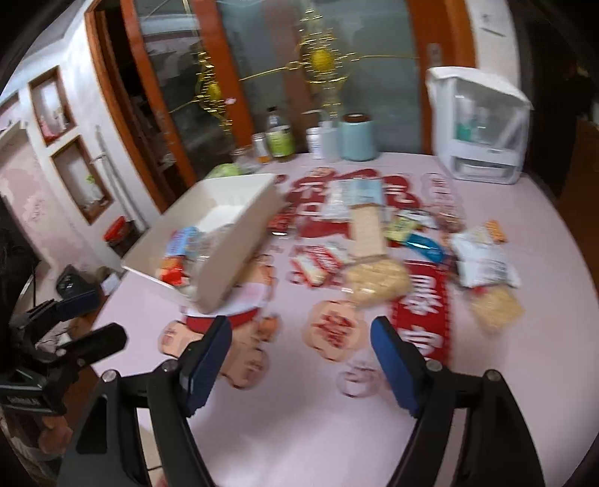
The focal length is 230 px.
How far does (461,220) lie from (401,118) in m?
0.424

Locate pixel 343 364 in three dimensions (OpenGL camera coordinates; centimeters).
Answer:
(5.4, -13.2, -26.1)

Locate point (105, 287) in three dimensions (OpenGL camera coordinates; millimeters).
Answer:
(-1306, -194, -1109)

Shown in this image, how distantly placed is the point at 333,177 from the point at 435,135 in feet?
1.108

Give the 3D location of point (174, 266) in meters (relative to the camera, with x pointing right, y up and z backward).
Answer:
(-0.244, -0.017, -0.397)

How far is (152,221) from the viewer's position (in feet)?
4.649

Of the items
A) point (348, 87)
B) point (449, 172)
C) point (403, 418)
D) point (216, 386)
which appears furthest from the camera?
point (348, 87)

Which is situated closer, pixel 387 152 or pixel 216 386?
pixel 216 386

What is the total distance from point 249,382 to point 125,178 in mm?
1610

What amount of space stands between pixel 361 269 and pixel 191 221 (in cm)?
44.7

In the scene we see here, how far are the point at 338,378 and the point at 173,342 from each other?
27.4 cm

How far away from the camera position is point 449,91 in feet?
1.076

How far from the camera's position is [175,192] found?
51.17 inches

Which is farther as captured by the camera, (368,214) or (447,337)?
(368,214)

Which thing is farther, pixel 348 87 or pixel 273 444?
pixel 348 87

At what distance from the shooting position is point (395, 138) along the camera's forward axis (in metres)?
0.643

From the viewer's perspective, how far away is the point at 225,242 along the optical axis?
351 millimetres

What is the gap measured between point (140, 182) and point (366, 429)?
1.633 meters

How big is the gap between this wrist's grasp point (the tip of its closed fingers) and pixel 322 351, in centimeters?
17.4

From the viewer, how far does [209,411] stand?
0.789ft

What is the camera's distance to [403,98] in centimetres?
53.0

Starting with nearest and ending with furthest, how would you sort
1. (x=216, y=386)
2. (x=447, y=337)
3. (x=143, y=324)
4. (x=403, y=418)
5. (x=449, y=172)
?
(x=403, y=418) → (x=447, y=337) → (x=216, y=386) → (x=143, y=324) → (x=449, y=172)

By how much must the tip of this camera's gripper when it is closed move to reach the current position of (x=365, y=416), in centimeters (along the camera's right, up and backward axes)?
(7.4, -14.4, -7.9)

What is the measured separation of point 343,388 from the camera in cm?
23.9

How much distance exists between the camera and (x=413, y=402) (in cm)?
6.1

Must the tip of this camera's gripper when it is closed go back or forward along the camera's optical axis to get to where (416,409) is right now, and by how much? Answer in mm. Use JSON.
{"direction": "back", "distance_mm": 71}

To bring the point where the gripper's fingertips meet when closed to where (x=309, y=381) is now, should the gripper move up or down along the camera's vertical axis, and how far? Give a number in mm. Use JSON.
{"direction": "down", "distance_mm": 116}
